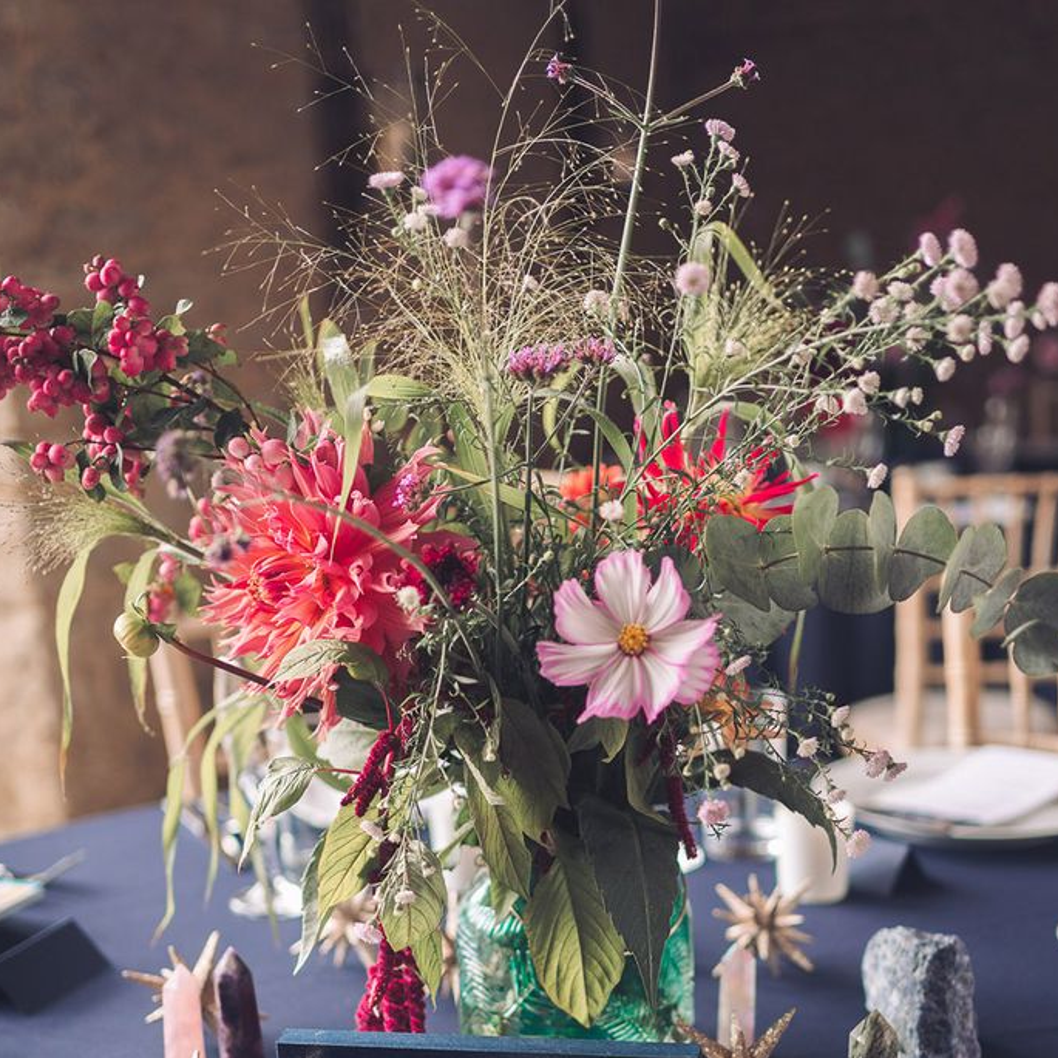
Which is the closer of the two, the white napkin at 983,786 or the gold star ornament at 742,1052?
gold star ornament
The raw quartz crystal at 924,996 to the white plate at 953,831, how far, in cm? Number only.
34
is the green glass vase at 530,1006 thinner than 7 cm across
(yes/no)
no
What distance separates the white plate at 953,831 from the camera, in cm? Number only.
160
